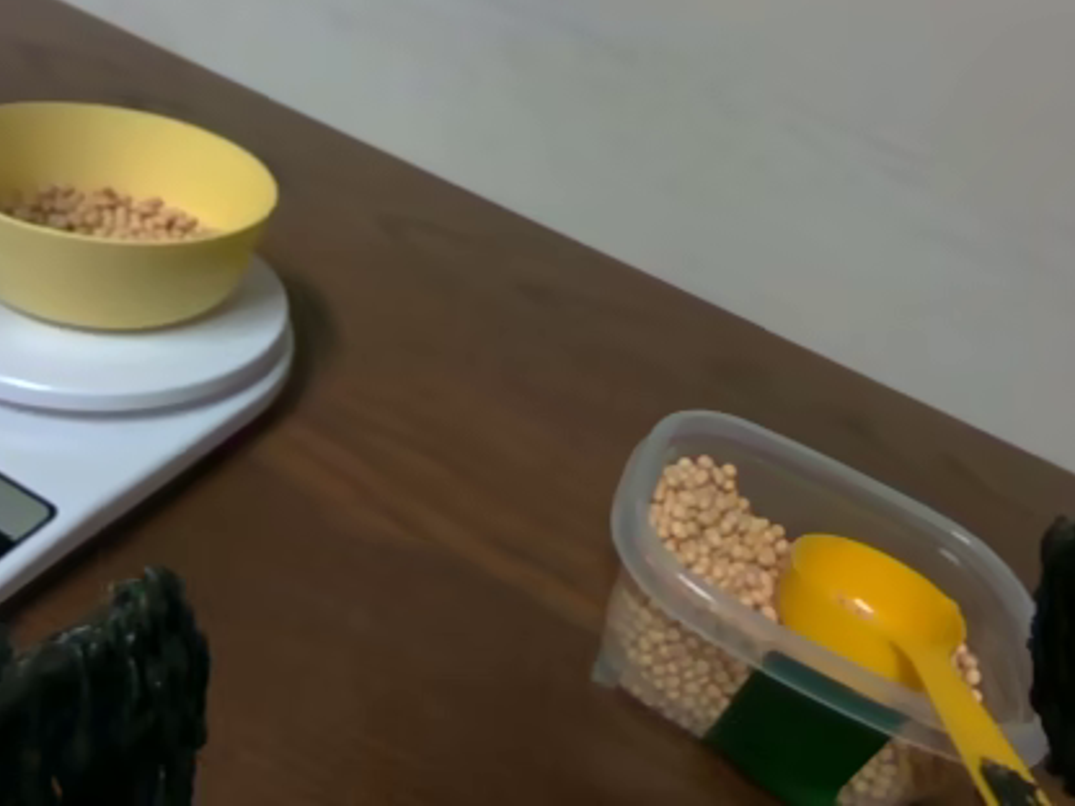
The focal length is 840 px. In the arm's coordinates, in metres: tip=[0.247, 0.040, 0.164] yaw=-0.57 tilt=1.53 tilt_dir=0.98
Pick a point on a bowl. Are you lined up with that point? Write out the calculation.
Bowl: at (96, 272)
Spot straight below the gripper: below the image
Offset right in the image ≈ -0.148 m
Offset up in the image ≈ 0.196 m
Image right, in the arm's axes = (cos(yaw), sin(yaw)) = (cos(-0.57), sin(-0.57)) = (0.842, -0.540)
Image up, in the arm's axes = (-sin(yaw), cos(yaw)) = (0.540, 0.842)
Move = offset right * image right + offset up * image up = -0.148 * (0.842, -0.540) + 0.196 * (0.540, 0.842) = (-0.019, 0.245) m
Target = tip + move = (0.247, 0.040) + (-0.019, 0.245) = (0.228, 0.285) m
Length of the move = sqrt((-0.019)^2 + 0.245^2) = 0.246 m
Lined up (within 0.02 m)? 0.246 >= 0.02, so no
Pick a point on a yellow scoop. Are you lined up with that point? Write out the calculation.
Yellow scoop: at (872, 613)
Spot straight below the gripper: below the image
Offset right in the image ≈ 0.136 m
Offset up in the image ≈ 0.140 m
Image right, in the arm's axes = (cos(yaw), sin(yaw)) = (cos(-0.57), sin(-0.57)) = (0.842, -0.540)
Image up, in the arm's axes = (-sin(yaw), cos(yaw)) = (0.540, 0.842)
Move = offset right * image right + offset up * image up = 0.136 * (0.842, -0.540) + 0.140 * (0.540, 0.842) = (0.190, 0.044) m
Target = tip + move = (0.247, 0.040) + (0.190, 0.044) = (0.437, 0.084) m
Length of the move = sqrt(0.190^2 + 0.044^2) = 0.195 m
Lined up (within 0.02 m)? 0.195 >= 0.02, so no
